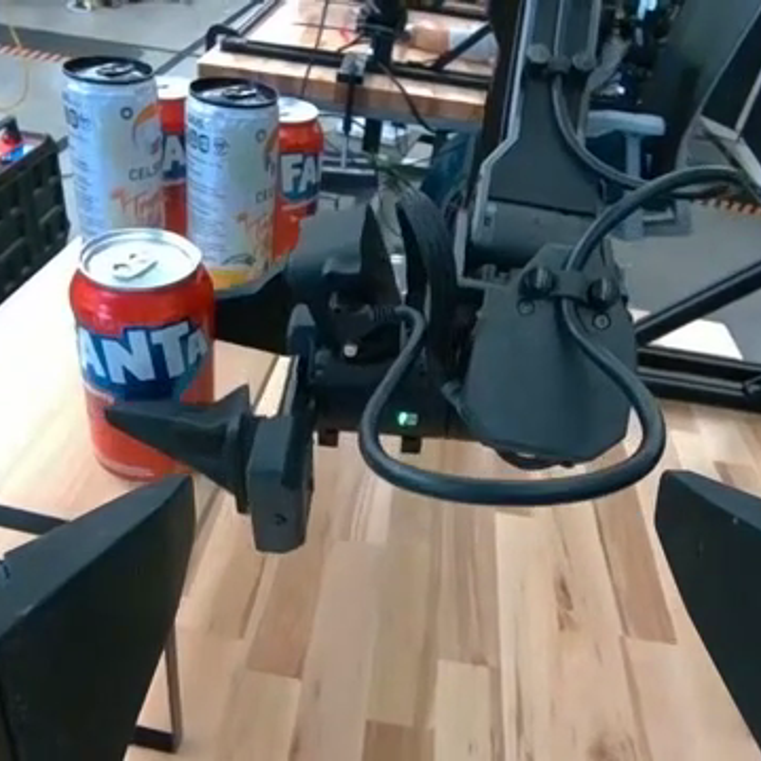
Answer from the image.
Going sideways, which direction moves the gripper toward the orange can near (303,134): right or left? Left.
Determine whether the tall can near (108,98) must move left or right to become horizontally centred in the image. Right.
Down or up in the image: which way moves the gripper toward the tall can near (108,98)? Up.
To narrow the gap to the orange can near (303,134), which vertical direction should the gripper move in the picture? Up.
